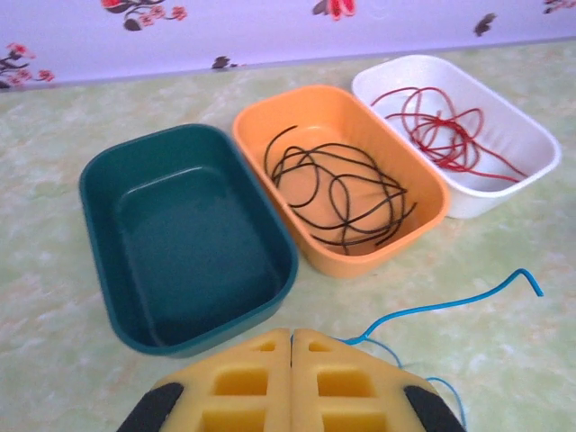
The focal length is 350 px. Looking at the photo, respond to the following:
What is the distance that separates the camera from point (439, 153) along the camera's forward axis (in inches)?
18.48

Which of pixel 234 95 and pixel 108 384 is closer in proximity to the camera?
pixel 108 384

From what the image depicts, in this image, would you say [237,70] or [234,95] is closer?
[234,95]

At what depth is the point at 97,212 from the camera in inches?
14.09

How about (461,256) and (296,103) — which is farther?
(296,103)

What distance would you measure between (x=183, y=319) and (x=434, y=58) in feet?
1.55

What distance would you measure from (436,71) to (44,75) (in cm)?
61.3

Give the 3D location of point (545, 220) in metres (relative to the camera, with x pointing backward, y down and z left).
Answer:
(-0.420, 0.006, -0.310)

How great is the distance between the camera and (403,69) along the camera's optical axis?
0.50 metres

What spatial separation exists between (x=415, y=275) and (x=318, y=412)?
0.35m

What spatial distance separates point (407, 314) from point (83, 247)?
0.35 meters

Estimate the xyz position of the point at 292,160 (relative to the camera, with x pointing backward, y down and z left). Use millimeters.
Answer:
(-462, -72, -6)

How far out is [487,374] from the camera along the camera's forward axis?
0.32 m

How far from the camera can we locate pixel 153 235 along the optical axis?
1.294 feet

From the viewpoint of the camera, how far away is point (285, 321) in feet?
1.13

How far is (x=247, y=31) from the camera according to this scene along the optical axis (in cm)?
57.6

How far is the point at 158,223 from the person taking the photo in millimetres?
403
